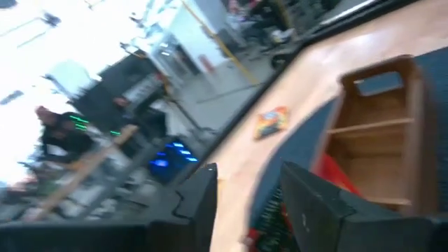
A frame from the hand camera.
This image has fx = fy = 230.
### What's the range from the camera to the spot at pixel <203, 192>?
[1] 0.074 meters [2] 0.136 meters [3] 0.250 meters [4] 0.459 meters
[1] 0.074 meters

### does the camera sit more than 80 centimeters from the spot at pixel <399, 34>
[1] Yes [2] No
[2] No

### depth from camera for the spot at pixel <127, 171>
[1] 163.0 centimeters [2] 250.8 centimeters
[2] 250.8 centimeters

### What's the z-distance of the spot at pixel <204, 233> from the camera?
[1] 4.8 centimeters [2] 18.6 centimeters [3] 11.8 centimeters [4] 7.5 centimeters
[4] 7.5 centimeters

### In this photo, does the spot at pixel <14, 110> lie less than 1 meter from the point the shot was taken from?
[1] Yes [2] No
[2] No

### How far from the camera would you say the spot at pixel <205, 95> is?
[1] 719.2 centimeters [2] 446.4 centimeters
[2] 446.4 centimeters

